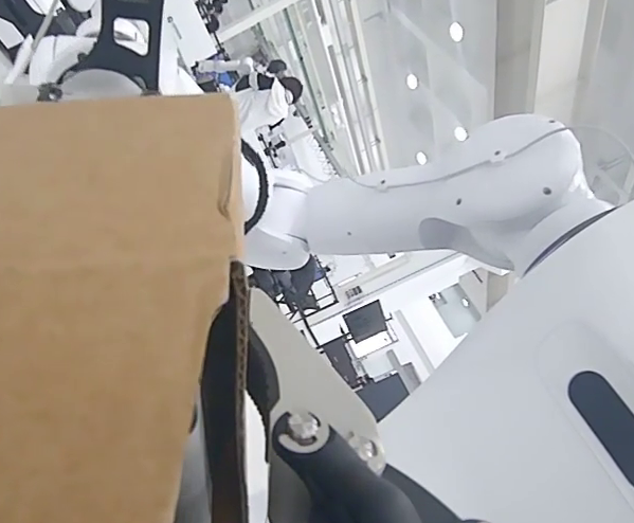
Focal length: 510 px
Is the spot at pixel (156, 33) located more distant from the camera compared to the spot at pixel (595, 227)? no
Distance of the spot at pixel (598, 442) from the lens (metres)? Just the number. 0.29
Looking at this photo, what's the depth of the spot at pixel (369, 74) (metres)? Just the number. 5.99
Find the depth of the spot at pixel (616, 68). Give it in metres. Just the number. 4.95
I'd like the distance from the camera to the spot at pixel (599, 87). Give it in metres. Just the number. 5.24
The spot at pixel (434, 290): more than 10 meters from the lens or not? no
